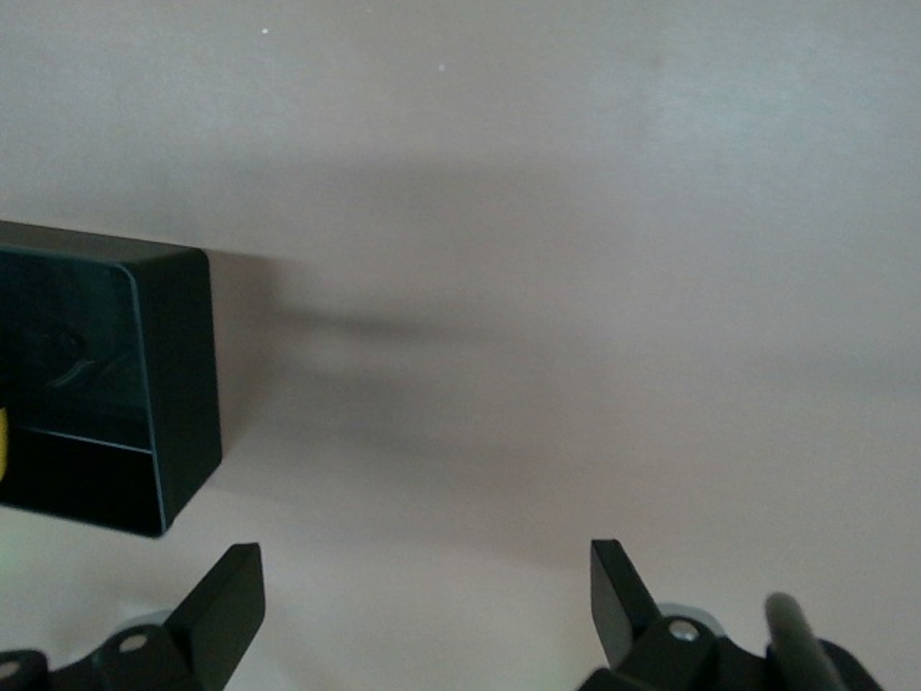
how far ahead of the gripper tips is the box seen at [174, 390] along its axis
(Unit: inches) About 11.2 in.
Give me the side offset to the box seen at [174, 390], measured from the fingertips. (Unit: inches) Left: 8.6 in.
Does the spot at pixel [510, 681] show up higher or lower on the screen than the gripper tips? Lower.
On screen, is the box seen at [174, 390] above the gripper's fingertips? Yes.
